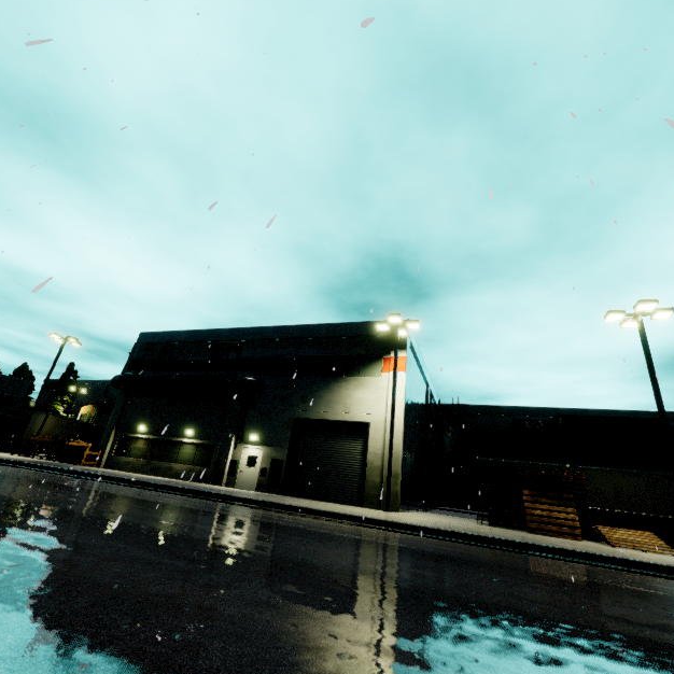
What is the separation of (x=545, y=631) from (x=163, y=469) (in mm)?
25032

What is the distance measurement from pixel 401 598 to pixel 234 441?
65.3 feet

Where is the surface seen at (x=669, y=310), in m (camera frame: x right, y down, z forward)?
(14.83, -1.07, 15.23)

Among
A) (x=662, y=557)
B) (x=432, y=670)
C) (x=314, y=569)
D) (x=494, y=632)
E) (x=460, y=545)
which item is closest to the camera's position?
(x=432, y=670)

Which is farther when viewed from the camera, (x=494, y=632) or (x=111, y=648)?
(x=494, y=632)

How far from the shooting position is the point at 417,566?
6.48m

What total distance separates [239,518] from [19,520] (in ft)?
16.9

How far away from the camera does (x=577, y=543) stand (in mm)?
12624

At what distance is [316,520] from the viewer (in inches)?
466

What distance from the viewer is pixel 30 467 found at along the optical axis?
19.0m

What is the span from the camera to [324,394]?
21.7m

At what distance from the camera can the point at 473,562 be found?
765cm

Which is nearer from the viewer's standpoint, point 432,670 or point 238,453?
point 432,670

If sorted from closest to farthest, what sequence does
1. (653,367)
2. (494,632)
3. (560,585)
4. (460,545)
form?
(494,632) → (560,585) → (460,545) → (653,367)

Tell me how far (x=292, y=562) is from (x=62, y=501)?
7351 mm

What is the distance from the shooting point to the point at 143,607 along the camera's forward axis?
3228mm

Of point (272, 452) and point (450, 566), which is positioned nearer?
point (450, 566)

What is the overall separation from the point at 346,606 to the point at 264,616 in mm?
1039

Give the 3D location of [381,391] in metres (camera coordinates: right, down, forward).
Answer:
(2.69, 3.39, 20.55)

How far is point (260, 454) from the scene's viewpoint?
21.7 meters

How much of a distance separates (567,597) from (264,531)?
6198 mm

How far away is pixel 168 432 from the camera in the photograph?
81.4 ft

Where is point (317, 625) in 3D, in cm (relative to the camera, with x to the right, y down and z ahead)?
(-19, 281, 332)
